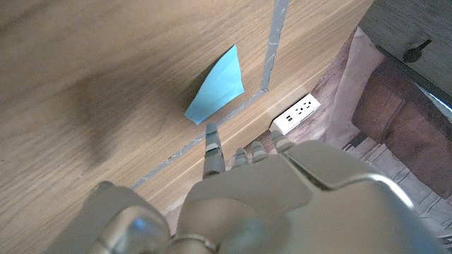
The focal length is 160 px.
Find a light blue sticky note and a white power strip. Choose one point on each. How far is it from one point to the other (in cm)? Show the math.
Light blue sticky note: at (222, 87), depth ~ 17.9 cm
White power strip: at (289, 119), depth ~ 46.7 cm
Offset in the image plane ~ 20.0 cm
Depth offset = 46.7 - 17.9 = 28.8 cm
Straight-line distance = sqrt(offset in the image plane**2 + depth offset**2) = sqrt(20.0**2 + 28.8**2) = 35.1 cm
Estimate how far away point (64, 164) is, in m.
0.131
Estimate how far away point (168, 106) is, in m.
0.155
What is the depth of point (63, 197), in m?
0.162
